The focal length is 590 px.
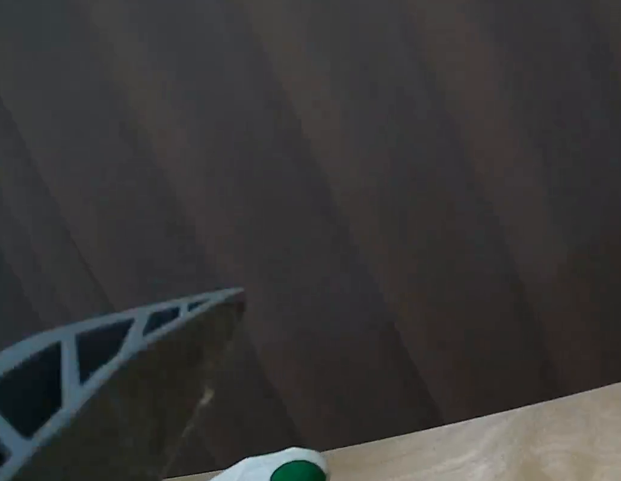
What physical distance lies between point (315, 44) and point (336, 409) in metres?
0.631

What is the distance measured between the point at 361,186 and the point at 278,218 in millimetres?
144

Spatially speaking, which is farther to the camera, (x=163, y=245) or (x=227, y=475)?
(x=163, y=245)

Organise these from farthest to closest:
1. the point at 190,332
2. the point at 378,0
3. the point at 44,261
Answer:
the point at 44,261
the point at 378,0
the point at 190,332

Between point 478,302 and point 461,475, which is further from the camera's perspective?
point 478,302

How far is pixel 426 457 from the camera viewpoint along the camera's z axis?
36.5 centimetres

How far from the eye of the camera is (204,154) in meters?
0.904

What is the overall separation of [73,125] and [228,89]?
0.282 m

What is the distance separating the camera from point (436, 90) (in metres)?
0.753

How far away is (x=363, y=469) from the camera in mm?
384

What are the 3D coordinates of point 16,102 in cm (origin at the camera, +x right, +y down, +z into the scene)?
(-48.4, -21.4, 97.9)

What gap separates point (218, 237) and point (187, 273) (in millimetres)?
97

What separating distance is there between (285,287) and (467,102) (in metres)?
0.420

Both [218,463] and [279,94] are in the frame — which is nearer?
[279,94]

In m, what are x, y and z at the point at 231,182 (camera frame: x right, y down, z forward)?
(-0.122, -0.084, 0.912)

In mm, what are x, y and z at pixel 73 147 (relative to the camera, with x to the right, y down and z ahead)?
(-383, -142, 977)

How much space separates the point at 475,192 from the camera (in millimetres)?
805

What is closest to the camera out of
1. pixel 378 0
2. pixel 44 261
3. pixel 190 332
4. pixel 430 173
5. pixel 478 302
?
pixel 190 332

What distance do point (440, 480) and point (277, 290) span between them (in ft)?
2.140

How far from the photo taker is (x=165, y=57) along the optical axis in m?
0.849

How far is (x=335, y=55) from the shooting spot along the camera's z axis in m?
0.773

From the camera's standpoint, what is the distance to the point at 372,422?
3.497ft

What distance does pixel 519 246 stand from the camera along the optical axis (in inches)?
32.46
